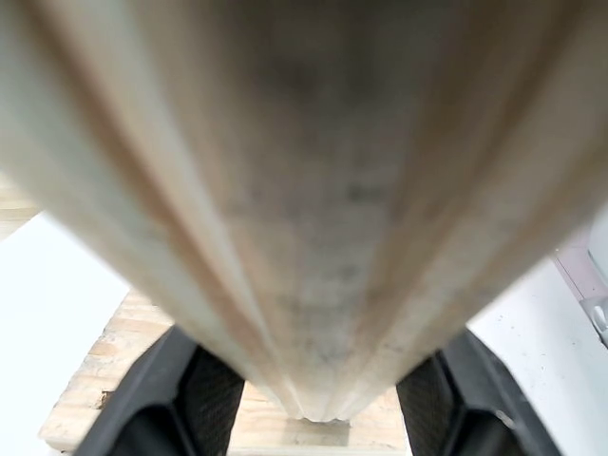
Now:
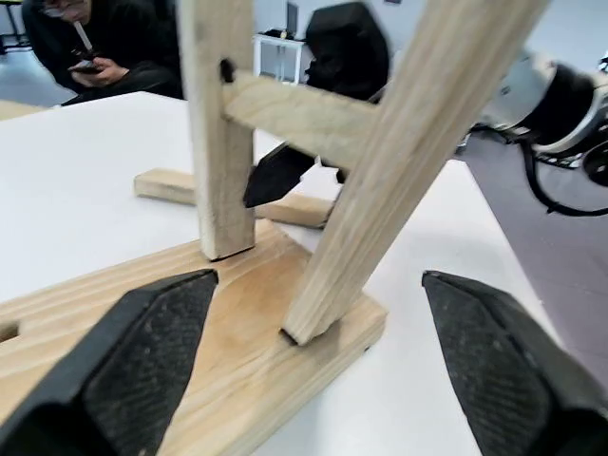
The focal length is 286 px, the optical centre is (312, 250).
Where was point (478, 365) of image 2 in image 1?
on the gripper
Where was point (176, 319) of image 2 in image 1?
on the gripper
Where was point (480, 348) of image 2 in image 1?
on the gripper
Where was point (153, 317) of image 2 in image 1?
on the gripper
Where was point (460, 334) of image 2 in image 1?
on the gripper
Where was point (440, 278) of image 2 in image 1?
on the gripper
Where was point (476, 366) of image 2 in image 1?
on the gripper
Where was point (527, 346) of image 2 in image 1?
on the gripper
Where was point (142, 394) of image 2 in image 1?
on the gripper
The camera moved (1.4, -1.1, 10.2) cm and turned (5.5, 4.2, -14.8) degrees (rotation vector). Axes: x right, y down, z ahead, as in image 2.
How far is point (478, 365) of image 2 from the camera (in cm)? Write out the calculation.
Same point in image 1: it moves with the camera, so can't triangulate
Depth ≈ 6.7 cm
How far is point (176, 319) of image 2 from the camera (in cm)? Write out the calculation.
Same point in image 1: it moves with the camera, so can't triangulate
Depth ≈ 7.3 cm
